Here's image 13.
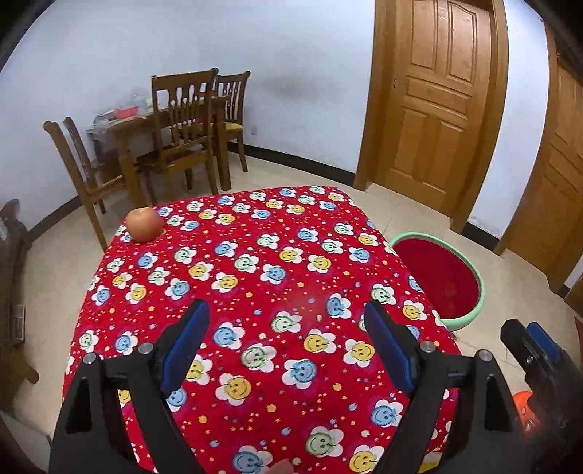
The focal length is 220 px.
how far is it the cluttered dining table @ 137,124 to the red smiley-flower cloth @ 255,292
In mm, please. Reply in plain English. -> My estimate is 1129 mm.
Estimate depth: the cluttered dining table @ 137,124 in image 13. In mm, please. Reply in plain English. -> It's 837 mm away.
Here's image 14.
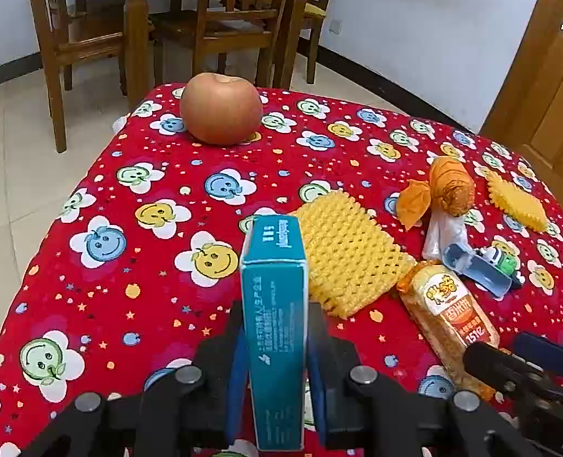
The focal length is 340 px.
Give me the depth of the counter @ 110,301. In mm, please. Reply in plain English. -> That's 171 mm.
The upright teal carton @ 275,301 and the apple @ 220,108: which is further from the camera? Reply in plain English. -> The farther one is the apple.
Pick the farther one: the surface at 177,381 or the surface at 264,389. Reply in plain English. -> The surface at 264,389 is further.
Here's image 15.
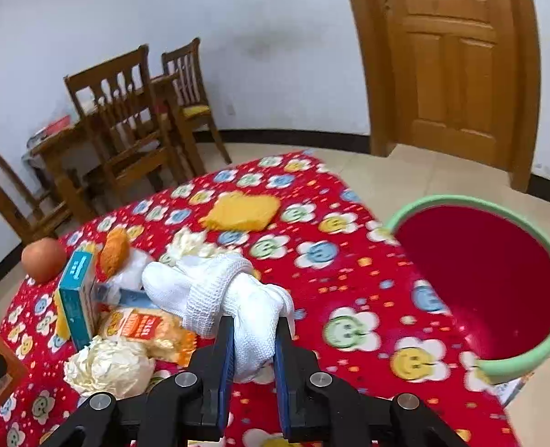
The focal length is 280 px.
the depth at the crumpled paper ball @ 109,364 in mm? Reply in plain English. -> The crumpled paper ball @ 109,364 sits about 144 mm away.
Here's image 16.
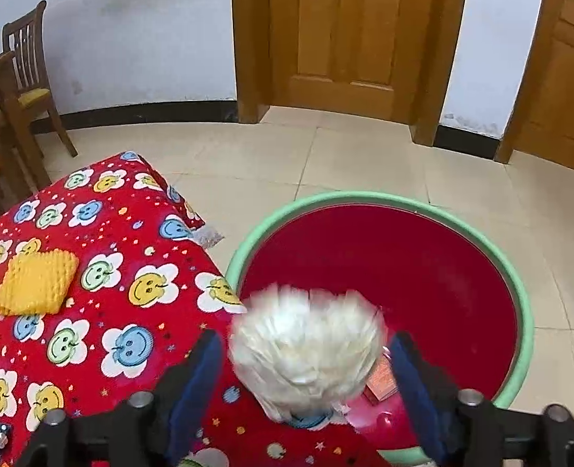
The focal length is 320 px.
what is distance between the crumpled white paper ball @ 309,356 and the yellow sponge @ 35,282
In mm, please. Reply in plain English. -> Roughly 211 mm.
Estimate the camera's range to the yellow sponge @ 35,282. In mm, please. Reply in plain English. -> The yellow sponge @ 35,282 sits about 182 mm away.
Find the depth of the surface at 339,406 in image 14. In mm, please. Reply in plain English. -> About 69 mm.
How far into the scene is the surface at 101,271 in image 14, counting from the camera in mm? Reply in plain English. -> That's 182 mm.
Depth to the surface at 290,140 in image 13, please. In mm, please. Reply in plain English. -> Somewhere near 1908 mm.
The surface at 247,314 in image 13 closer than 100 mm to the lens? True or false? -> False.
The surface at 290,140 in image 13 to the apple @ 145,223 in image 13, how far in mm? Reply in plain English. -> Looks like 1814 mm.
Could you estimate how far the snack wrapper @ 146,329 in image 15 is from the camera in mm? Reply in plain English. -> I'd estimate 193 mm.
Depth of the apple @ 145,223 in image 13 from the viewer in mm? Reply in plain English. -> The apple @ 145,223 in image 13 sits about 353 mm away.
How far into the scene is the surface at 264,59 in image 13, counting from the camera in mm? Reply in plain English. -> It's 1516 mm away.
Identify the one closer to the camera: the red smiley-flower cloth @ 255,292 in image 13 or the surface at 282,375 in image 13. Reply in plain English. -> The surface at 282,375 in image 13 is closer.
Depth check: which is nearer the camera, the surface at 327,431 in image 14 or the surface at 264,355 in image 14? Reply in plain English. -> the surface at 327,431 in image 14
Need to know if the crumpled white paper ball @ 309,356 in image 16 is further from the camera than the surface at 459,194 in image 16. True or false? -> False.
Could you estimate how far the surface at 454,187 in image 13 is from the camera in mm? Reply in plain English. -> It's about 1410 mm away.
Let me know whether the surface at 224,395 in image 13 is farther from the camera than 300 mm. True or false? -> False.
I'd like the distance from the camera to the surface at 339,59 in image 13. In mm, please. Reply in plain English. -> Somewhere near 1223 mm.
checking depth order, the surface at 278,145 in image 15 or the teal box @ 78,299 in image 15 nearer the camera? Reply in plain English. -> Pretty sure it's the teal box @ 78,299 in image 15.
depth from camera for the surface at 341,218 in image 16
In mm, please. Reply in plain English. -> 306 mm, roughly.
